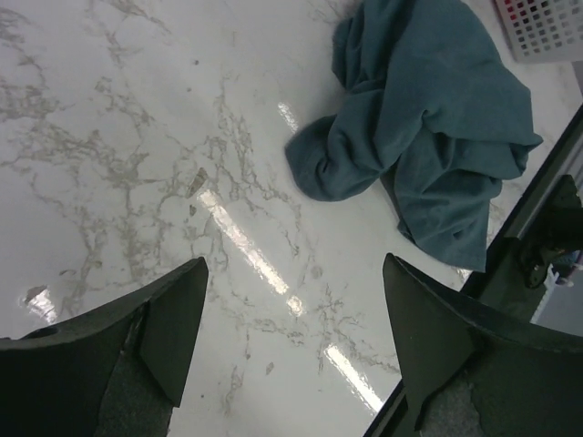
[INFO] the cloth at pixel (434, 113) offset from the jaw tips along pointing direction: 0.16 metres
